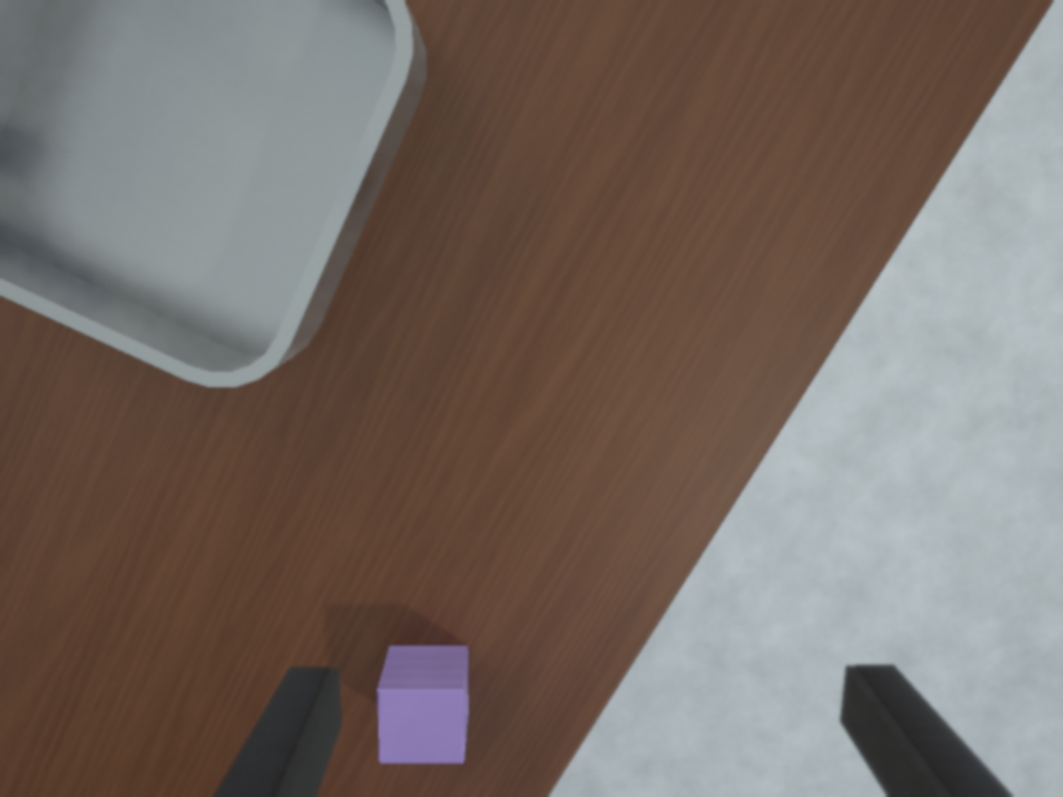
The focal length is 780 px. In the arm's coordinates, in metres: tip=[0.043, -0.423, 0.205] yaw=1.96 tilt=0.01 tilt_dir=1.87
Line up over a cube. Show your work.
Cube: pixel (424, 704)
Where the gripper would land: (551, 448)
Error right in the image ~ -0.036 m
Error up in the image ~ -0.067 m
Image right, in the arm's axes = (cos(yaw), sin(yaw)) = (cos(1.96), sin(1.96)) = (-0.379, 0.925)
Image up, in the arm's axes = (-sin(yaw), cos(yaw)) = (-0.925, -0.379)
Move = error right * image right + error up * image up = -0.036 * (-0.379, 0.925) + (-0.067) * (-0.925, -0.379) = (0.076, -0.008) m
Target = tip + move = (0.043, -0.423) + (0.076, -0.008) = (0.119, -0.431) m
Length of the move = sqrt(0.076**2 + (-0.008)**2) = 0.076 m
Already lined up (within 0.02 m)? 0.076 >= 0.02, so no
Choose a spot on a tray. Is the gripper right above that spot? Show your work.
Tray: pixel (196, 166)
Where the gripper would land: (551, 448)
Error right in the image ~ -0.094 m
Error up in the image ~ 0.077 m
Image right, in the arm's axes = (cos(yaw), sin(yaw)) = (cos(1.96), sin(1.96)) = (-0.379, 0.925)
Image up, in the arm's axes = (-sin(yaw), cos(yaw)) = (-0.925, -0.379)
Move = error right * image right + error up * image up = -0.094 * (-0.379, 0.925) + 0.077 * (-0.925, -0.379) = (-0.036, -0.116) m
Target = tip + move = (0.043, -0.423) + (-0.036, -0.116) = (0.007, -0.539) m
Length of the move = sqrt((-0.036)**2 + (-0.116)**2) = 0.121 m
Lined up (within 0.02 m)? 0.121 >= 0.02, so no
